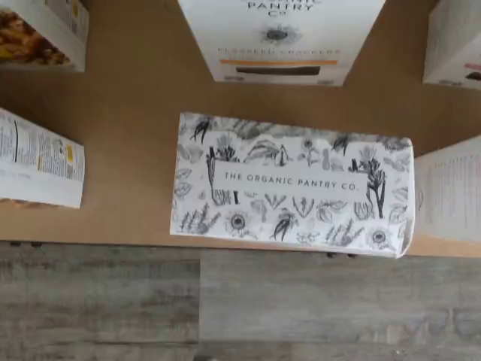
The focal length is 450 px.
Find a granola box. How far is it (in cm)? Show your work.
Pixel: (316, 189)
Endpoints: (175, 173), (413, 200)
Size in the image = √((413 − 175)² + (200 − 173)²) = 240 px
Actual size ≈ 12.0 cm
Distance = focal length × actual size / size in the image = 450 × 12.0 / 240 = 22.5 cm
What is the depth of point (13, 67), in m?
0.42
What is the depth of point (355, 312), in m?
0.47
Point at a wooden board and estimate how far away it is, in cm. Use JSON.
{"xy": [147, 75], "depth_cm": 42.6}
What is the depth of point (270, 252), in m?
0.48
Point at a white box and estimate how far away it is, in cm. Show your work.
Pixel: (282, 41)
Endpoints: (198, 42), (363, 42)
Size in the image = 363 − 198 = 165 px
Actual size ≈ 11.5 cm
Distance = focal length × actual size / size in the image = 450 × 11.5 / 165 = 31.4 cm
